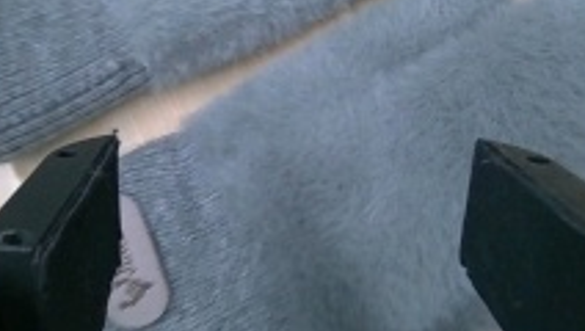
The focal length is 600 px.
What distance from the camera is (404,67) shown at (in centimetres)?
17.4

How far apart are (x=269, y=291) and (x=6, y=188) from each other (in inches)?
4.04

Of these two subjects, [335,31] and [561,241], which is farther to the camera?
[335,31]

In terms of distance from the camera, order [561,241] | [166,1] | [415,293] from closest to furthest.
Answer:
1. [561,241]
2. [415,293]
3. [166,1]

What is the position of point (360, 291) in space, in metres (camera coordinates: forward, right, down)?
(0.153, 0.016, 0.031)

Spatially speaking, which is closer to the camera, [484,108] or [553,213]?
[553,213]

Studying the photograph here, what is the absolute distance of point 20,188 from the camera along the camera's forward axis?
0.262ft

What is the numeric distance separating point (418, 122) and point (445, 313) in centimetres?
4.9

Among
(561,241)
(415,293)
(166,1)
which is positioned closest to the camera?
(561,241)

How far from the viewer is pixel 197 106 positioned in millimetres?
201

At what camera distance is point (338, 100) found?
17.1 centimetres

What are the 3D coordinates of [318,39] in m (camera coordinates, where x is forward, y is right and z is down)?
(0.185, 0.008, -0.039)

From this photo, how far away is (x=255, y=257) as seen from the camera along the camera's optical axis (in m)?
0.159

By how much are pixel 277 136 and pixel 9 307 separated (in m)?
0.109

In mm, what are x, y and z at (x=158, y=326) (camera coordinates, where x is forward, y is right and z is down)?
(148, -33, 40)

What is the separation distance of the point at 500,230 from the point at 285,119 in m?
0.088

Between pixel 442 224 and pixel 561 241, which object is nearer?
pixel 561 241

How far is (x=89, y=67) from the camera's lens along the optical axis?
0.591 ft

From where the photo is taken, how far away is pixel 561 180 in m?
0.086

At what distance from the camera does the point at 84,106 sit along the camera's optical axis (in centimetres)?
18.3

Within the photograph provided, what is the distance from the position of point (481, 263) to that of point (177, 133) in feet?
0.343

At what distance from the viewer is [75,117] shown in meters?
0.183

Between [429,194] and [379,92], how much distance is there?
3.3cm
